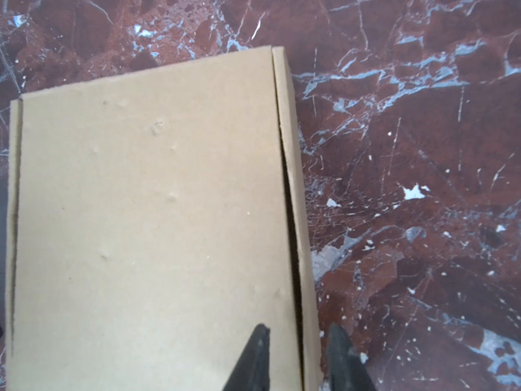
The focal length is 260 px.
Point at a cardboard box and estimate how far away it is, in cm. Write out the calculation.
Location: (159, 243)
Endpoints: (8, 237), (307, 231)
Apparent size = √((307 - 8)² + (237 - 231)²) = 299 px
Physical size ≈ 15.6 cm
Depth = focal length × physical size / apparent size = 260 × 15.6 / 299 = 13.6 cm
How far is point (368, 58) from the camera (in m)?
0.172
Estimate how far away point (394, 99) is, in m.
0.168
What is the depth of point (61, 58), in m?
0.204
